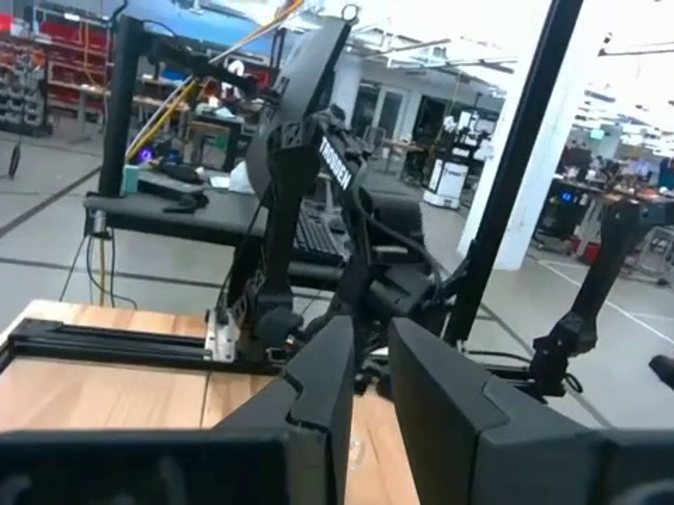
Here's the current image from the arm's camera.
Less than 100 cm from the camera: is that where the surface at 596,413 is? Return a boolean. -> False
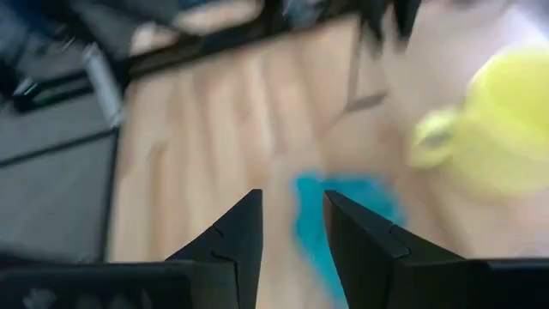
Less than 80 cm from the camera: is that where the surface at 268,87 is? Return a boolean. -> True
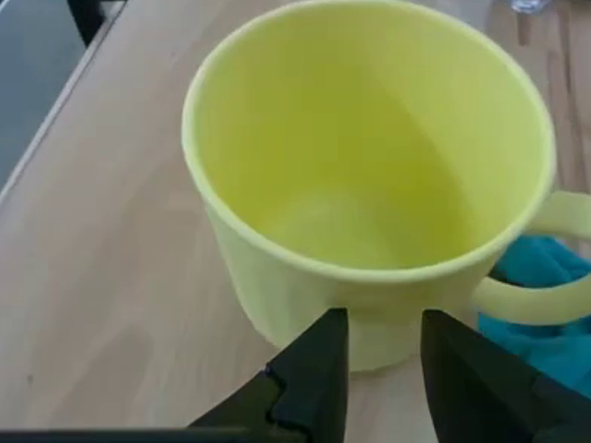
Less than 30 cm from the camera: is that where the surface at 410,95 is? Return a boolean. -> True
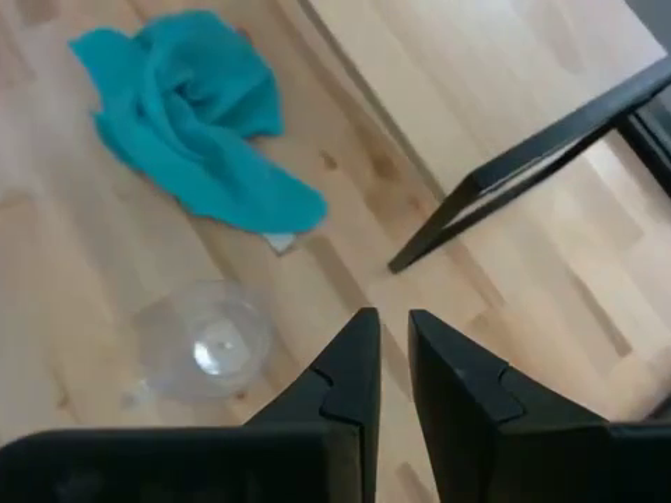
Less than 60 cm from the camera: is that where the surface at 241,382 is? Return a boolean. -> True
